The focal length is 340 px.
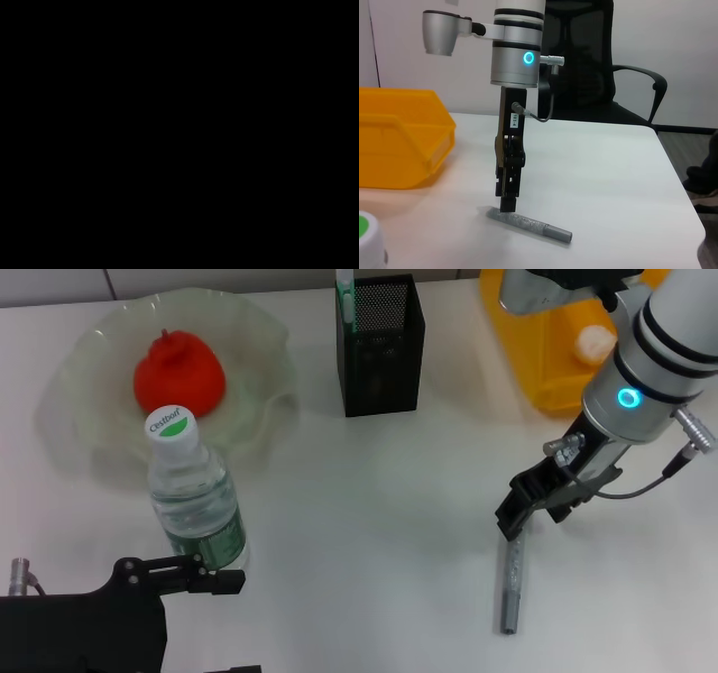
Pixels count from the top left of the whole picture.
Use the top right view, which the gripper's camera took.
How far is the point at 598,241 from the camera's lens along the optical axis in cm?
40.7

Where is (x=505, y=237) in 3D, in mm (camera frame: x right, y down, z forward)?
(-34, 122, 410)

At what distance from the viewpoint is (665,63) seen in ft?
8.337

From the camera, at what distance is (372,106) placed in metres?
0.576

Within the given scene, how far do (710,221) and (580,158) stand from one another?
1.375 metres

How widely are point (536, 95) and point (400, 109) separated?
0.363 m

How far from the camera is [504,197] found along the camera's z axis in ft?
1.233

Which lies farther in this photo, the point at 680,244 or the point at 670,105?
the point at 670,105

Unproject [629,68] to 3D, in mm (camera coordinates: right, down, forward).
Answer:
(497, -352, 1797)

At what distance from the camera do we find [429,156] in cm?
47.8

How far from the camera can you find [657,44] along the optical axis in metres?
2.488

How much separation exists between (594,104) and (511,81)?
5.215 ft

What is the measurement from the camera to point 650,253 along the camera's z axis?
0.391 meters

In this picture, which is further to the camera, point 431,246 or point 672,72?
point 672,72

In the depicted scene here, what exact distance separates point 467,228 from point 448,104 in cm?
50.9

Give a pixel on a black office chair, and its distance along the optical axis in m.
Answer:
(594, 62), 1.835 m

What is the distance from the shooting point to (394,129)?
1.498 feet

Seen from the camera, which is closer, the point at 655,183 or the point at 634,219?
the point at 634,219
